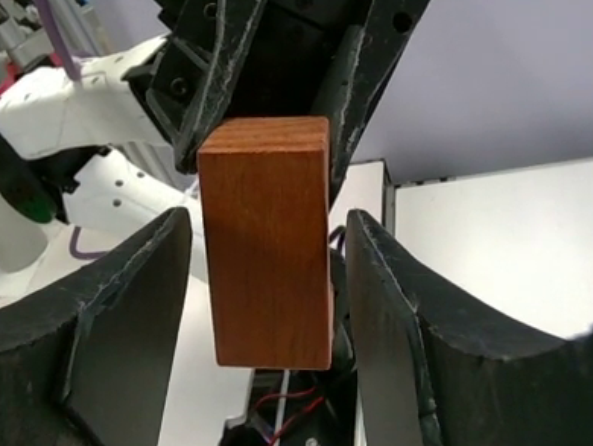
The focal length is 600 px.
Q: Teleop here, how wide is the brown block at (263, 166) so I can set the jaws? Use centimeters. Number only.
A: 2.9
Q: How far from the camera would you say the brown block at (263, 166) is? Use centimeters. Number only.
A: 13.7
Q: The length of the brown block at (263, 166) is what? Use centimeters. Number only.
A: 6.4
